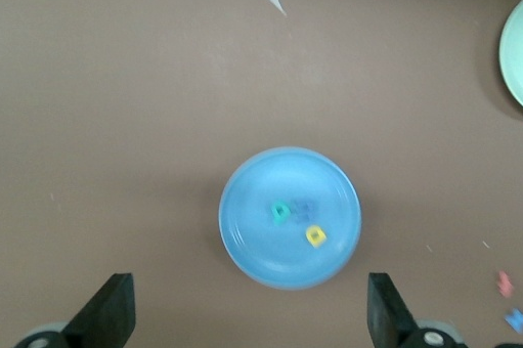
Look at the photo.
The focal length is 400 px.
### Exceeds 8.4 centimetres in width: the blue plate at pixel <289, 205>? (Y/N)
Y

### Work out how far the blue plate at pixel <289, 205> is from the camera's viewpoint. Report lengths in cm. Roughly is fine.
That's 57 centimetres.

